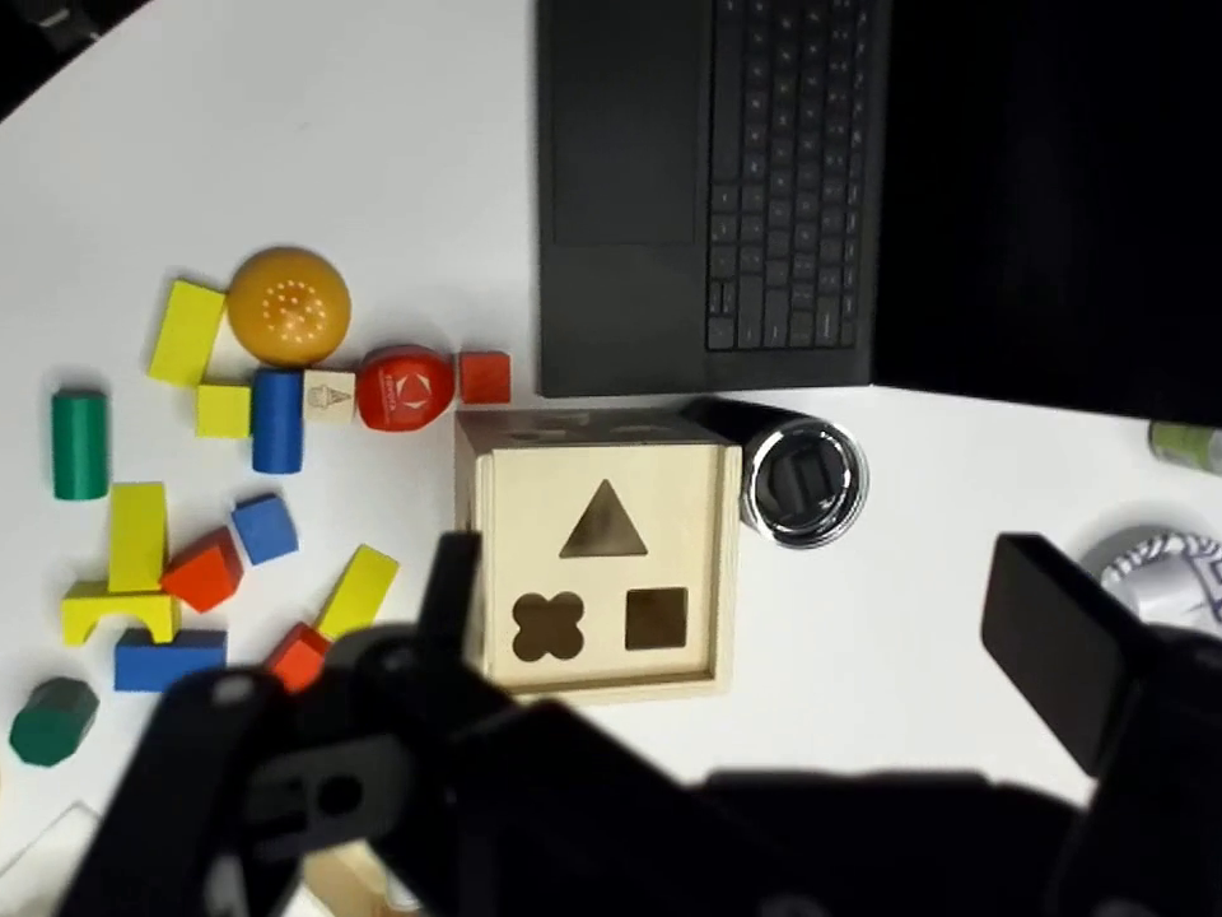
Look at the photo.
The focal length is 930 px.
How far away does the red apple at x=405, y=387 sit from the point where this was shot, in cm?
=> around 53.6 cm
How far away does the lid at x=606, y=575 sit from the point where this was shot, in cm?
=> around 49.0 cm
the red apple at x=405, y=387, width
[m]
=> around 0.057 m
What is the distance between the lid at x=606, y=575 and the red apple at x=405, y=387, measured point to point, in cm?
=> around 15.9 cm
